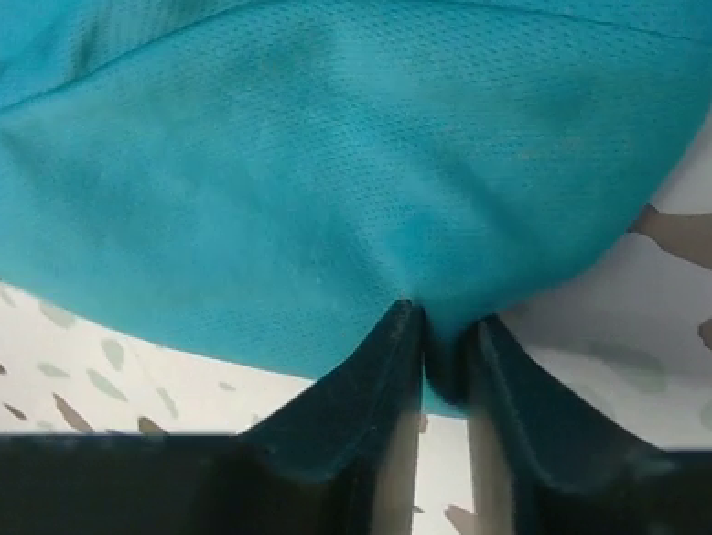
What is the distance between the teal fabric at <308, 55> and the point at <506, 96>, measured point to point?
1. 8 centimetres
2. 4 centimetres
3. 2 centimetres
2.
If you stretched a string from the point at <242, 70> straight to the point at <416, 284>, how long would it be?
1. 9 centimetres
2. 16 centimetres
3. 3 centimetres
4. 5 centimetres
4.
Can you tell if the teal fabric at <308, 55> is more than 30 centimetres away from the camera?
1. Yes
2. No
2.
